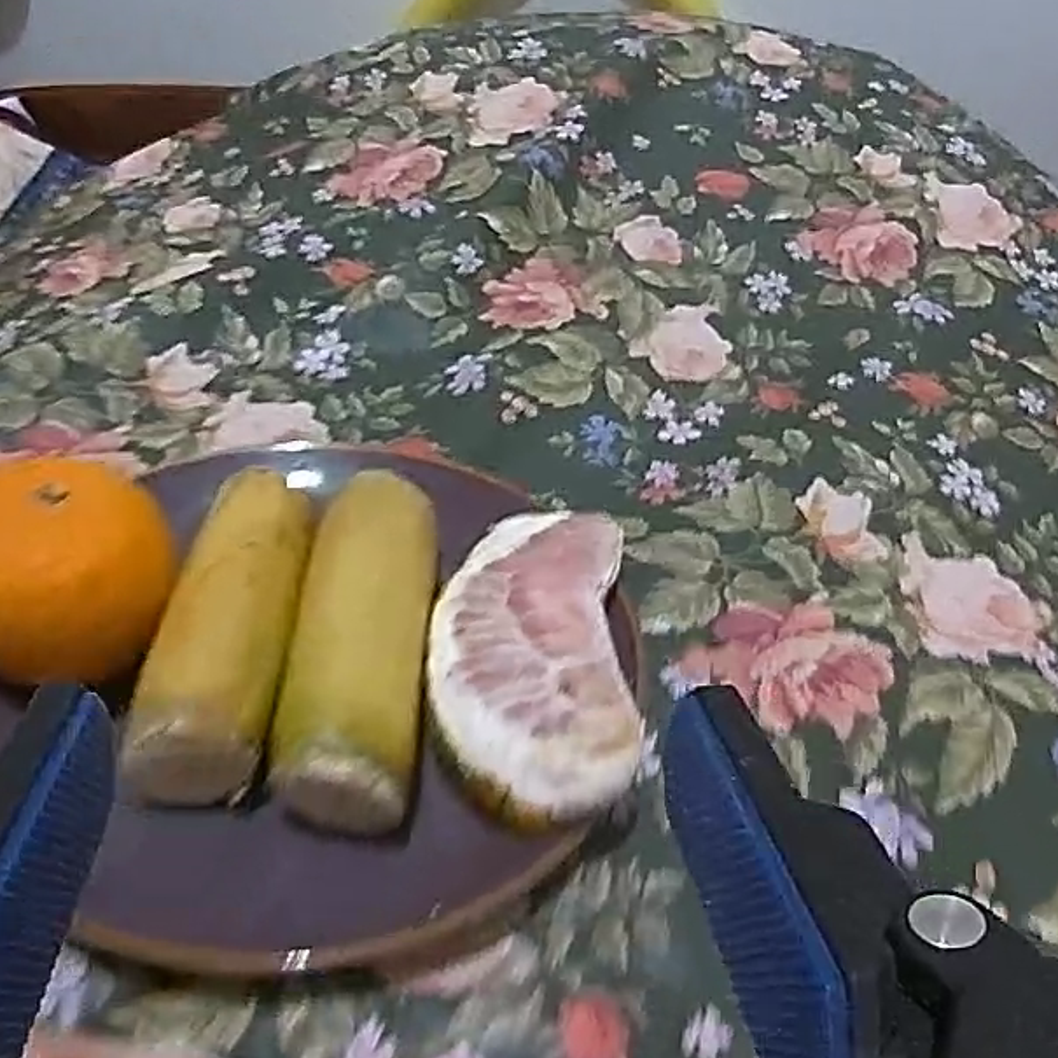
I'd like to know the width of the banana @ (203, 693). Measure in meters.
0.033 meters.
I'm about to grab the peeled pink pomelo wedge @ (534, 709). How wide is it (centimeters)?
4.8 centimeters.
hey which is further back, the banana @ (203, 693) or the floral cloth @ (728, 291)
The floral cloth.
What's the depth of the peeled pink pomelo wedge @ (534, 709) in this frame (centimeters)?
25.2 centimeters.
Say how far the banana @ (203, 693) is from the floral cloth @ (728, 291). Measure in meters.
0.314 meters.
